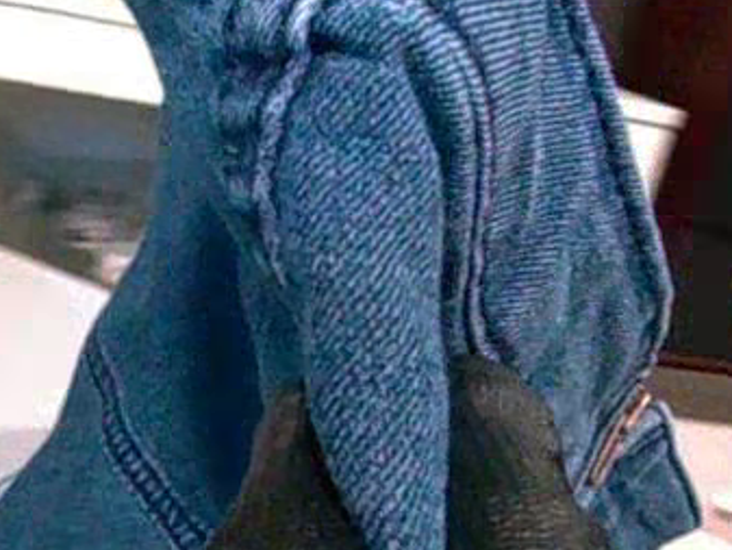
lens-to-spot at <231, 181> distance ... 8 cm.
the spot at <283, 88> distance to camera ... 8 cm.
distance camera to the spot at <439, 48> ... 8 cm.
the spot at <355, 40> distance to camera ... 8 cm.
the spot at <274, 59> z distance from camera ... 8 cm.
line length the spot at <439, 48> to the spot at <426, 281> ... 2 cm.
